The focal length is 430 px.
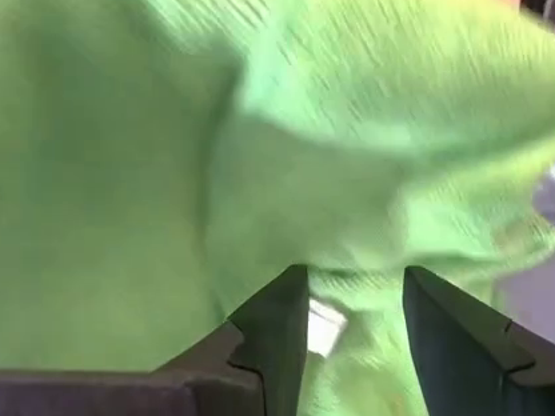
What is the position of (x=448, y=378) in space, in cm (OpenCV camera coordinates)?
(3.1, 3.0, 7.4)

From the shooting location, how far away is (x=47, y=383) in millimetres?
36

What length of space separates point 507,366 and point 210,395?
1.69 inches

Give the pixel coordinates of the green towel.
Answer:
[226, 142]

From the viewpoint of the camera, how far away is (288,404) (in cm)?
7.6

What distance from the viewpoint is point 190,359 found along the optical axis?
62mm

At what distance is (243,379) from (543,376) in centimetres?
3.9

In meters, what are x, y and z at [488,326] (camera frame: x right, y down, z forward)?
(0.035, 0.020, 0.068)

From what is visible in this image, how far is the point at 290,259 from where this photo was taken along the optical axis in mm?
140

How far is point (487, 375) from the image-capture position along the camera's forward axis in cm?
6.1

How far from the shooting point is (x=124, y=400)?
0.116ft

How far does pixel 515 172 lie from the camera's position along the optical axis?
11.6 centimetres

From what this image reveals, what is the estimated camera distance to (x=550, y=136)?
11.2 centimetres
